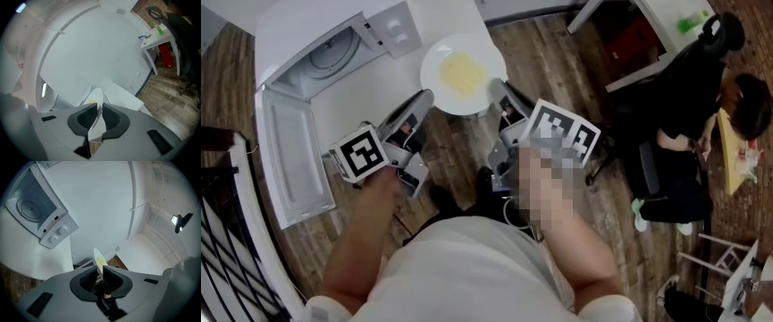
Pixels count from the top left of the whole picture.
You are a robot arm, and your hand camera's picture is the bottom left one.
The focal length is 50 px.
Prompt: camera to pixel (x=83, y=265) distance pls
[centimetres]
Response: approx. 117.8 centimetres

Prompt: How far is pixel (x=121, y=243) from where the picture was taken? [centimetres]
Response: approx. 196.4 centimetres

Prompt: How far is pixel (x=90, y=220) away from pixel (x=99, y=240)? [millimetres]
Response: approx. 514 millimetres

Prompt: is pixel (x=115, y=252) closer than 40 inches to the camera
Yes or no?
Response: no

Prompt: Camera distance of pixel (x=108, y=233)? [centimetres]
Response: approx. 106.4 centimetres

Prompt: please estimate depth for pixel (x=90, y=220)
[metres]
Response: approx. 0.666 metres

